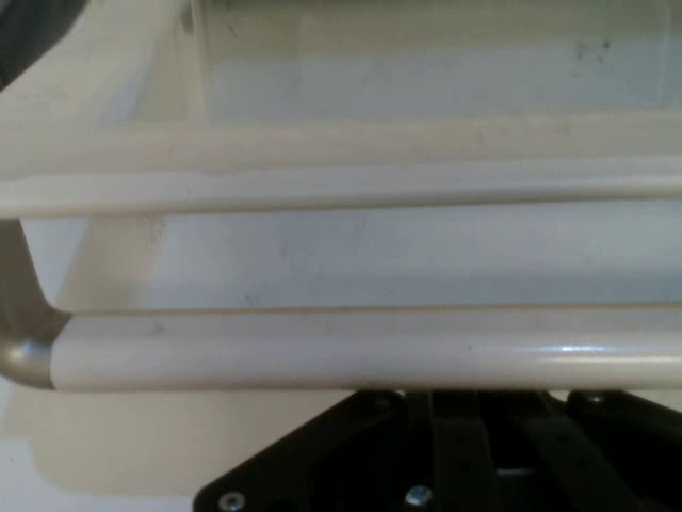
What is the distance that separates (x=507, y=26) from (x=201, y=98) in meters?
0.161

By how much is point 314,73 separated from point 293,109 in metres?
0.026

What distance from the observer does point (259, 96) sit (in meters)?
0.330

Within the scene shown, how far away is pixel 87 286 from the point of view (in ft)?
0.942

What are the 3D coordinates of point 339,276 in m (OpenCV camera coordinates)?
(-0.001, 0.009, 0.276)

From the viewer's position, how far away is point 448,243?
0.945 feet

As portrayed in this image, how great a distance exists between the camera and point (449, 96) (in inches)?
12.49

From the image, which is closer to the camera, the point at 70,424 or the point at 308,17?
the point at 70,424

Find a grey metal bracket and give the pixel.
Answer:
[19,340]

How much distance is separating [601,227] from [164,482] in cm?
20.5

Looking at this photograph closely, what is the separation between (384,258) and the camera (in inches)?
11.06

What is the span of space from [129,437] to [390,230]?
0.448 ft

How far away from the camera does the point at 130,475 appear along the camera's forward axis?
0.240m

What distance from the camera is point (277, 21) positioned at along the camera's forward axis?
0.354 m

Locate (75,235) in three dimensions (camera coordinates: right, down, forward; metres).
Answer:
(-0.124, -0.009, 0.303)

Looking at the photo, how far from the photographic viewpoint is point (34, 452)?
0.248 meters
